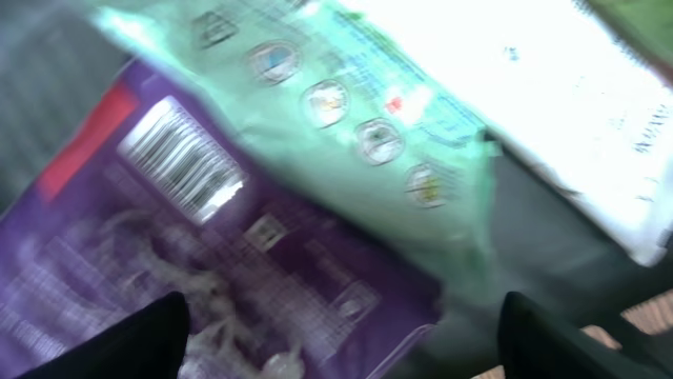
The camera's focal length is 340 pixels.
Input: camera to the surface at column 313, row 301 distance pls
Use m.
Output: roughly 0.115 meters
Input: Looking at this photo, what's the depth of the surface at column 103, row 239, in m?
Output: roughly 0.113 meters
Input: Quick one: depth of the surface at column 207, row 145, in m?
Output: roughly 0.110 meters
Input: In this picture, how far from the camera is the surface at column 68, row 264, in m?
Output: roughly 0.114 meters
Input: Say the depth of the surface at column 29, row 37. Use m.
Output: roughly 0.140 meters
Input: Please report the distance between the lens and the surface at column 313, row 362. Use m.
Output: roughly 0.117 meters
